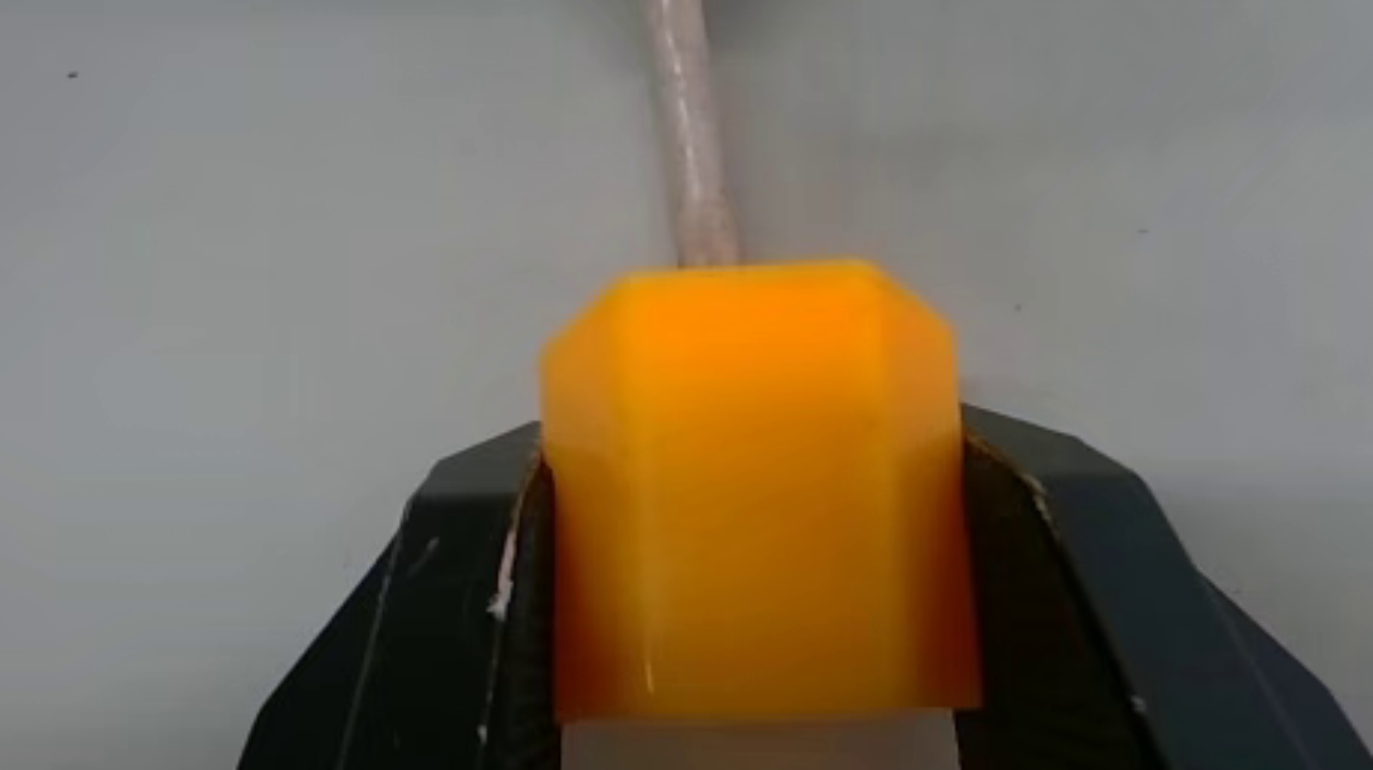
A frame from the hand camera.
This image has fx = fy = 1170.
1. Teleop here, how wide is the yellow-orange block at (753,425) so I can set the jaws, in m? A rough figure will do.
0.03m
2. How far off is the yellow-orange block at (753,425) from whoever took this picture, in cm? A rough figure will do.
8cm
